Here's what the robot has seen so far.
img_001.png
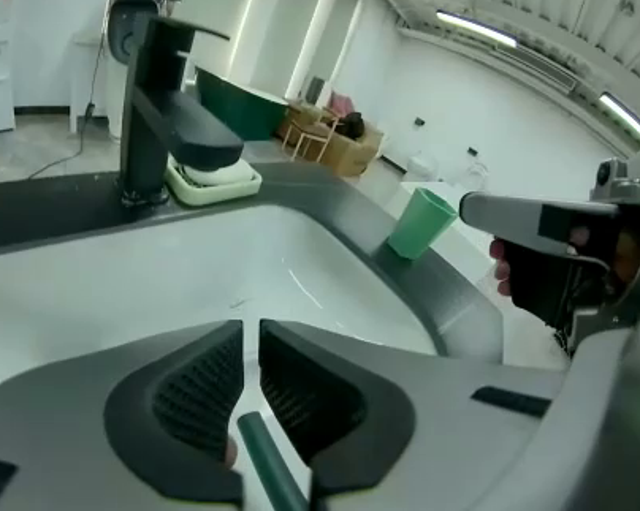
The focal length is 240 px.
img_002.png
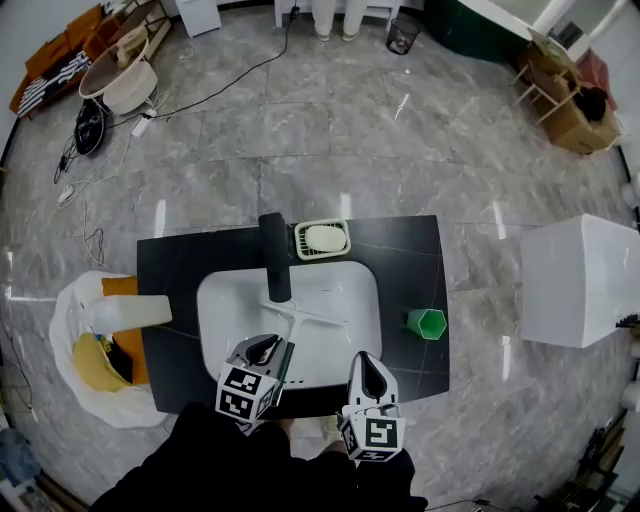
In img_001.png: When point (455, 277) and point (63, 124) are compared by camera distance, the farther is point (63, 124).
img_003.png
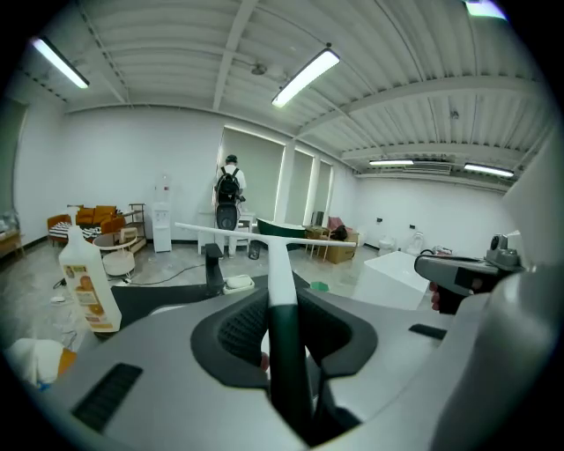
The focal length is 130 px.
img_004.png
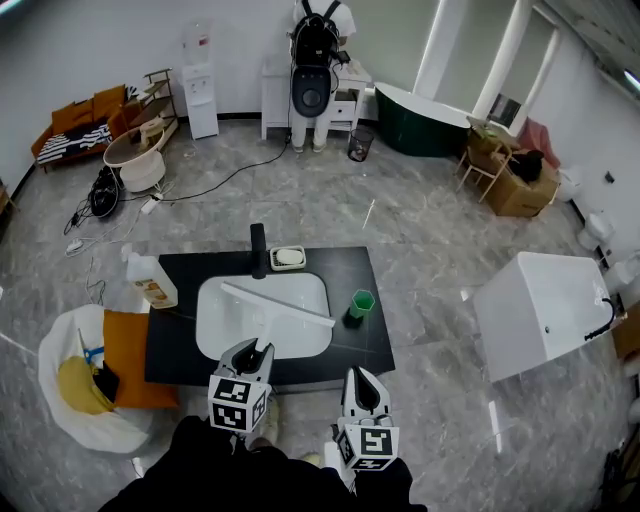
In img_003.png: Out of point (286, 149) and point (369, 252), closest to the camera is point (286, 149).
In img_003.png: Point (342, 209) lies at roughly five hundred twenty-seven centimetres from the camera.
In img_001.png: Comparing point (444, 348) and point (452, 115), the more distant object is point (452, 115).
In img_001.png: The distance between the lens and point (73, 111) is one hundred nine centimetres.
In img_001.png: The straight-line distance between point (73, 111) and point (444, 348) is two hundred sixty-six centimetres.
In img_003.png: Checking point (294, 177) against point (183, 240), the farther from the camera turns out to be point (294, 177).
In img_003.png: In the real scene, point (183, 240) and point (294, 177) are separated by three hundred forty-two centimetres, point to point.
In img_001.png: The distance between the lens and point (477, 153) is four hundred sixty-two centimetres.
